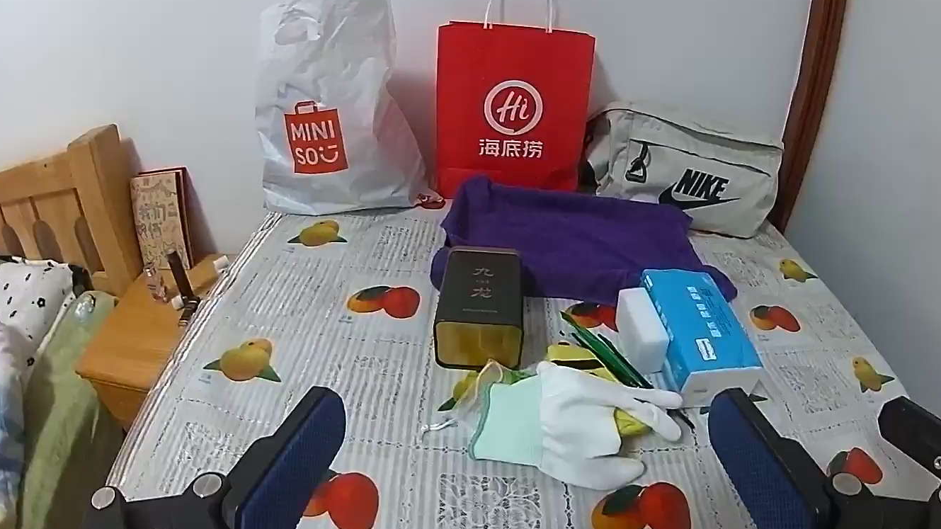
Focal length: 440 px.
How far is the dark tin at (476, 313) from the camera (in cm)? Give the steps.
Actual size ~ 7.9 cm
Edges: (435, 310), (523, 317)
Size in the image = sqrt((523 - 435)**2 + (317 - 310)**2) = 88 px
Depth = focal length * actual size / size in the image = 440 * 7.9 / 88 = 39.5 cm
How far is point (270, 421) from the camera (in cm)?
32.0
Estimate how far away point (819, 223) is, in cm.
76.6
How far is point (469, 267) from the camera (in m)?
0.44
